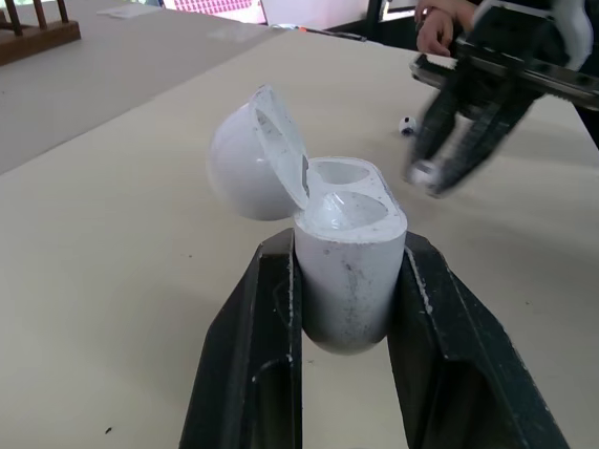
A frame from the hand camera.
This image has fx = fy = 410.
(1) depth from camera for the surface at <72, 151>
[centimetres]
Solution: It's 27.3 centimetres away.
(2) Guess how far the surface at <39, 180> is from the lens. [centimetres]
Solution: Looks like 24.3 centimetres.
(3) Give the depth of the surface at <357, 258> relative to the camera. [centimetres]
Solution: Roughly 6.7 centimetres.
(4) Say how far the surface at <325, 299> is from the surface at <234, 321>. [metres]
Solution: I get 0.016 metres.
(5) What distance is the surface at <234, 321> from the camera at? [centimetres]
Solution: About 6.6 centimetres from the camera.
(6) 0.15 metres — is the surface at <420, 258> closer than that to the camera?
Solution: yep
